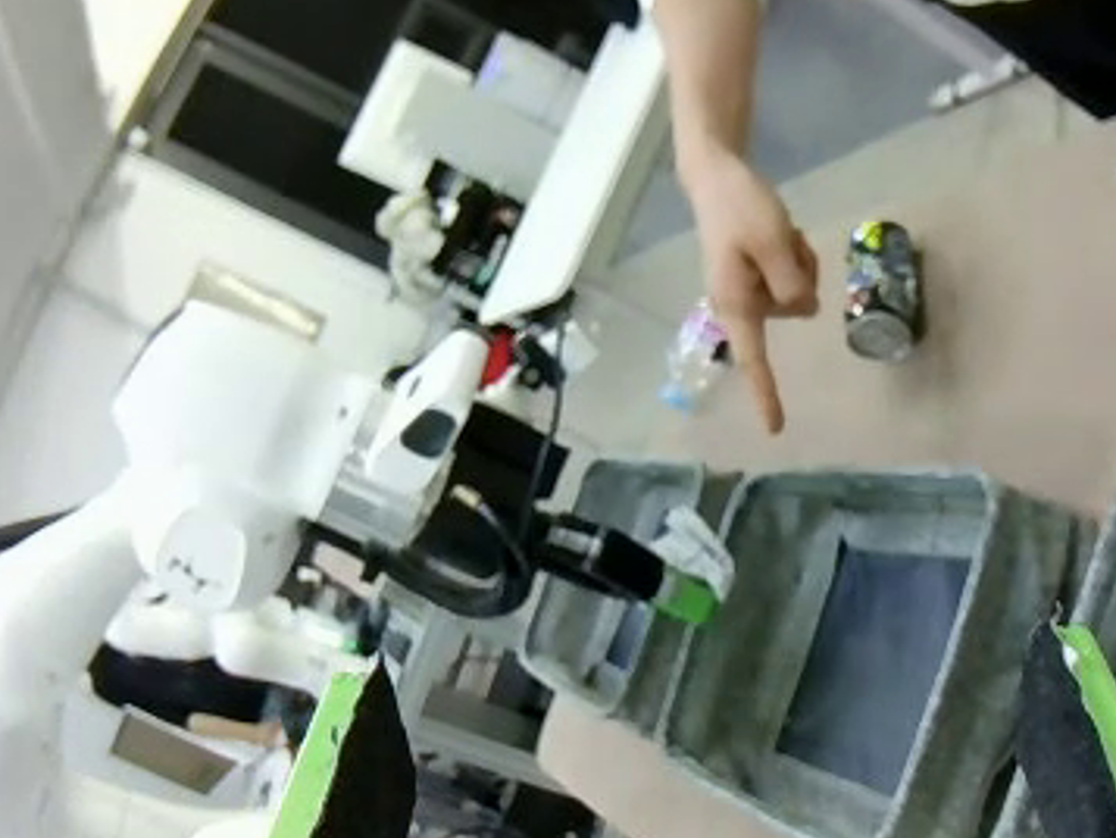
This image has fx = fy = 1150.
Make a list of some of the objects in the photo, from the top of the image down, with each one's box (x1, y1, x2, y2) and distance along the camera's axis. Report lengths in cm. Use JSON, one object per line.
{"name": "black can", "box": [844, 219, 925, 363], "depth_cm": 86.0}
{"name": "clear plastic bottle", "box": [660, 300, 731, 413], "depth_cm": 116.2}
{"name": "gray fabric bin", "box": [522, 460, 738, 735], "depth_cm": 108.1}

